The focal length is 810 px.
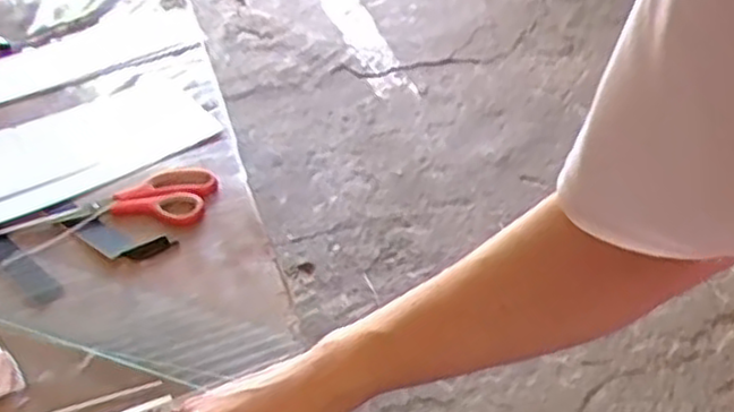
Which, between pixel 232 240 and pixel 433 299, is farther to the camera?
pixel 232 240

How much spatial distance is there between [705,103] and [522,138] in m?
1.865

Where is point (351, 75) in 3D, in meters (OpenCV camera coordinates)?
(-0.042, -0.393, 2.429)

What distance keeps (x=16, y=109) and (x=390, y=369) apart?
700 millimetres

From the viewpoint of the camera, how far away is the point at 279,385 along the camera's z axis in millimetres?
489

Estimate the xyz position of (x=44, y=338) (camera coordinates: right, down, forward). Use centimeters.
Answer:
(-26.7, 11.1, 70.2)

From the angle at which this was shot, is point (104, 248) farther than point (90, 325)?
Yes

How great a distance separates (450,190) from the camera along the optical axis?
195.3 centimetres

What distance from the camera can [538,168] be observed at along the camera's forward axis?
6.544 feet

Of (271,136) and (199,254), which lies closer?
(199,254)

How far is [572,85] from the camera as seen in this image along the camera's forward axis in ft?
7.564

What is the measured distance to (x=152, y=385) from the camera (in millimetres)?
651

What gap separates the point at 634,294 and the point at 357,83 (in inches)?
79.11

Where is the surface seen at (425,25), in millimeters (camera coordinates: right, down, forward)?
(189, -578, 2564)

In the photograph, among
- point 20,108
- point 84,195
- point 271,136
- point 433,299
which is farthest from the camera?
point 271,136

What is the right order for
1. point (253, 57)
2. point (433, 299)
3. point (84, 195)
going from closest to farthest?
point (433, 299)
point (84, 195)
point (253, 57)

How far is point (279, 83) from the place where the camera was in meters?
2.434

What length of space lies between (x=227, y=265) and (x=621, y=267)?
0.423 m

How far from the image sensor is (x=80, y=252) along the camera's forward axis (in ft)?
2.565

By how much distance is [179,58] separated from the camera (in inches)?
40.62

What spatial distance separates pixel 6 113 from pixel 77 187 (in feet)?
0.671

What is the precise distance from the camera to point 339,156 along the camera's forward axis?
6.991 feet

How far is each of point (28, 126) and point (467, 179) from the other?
3.938 ft
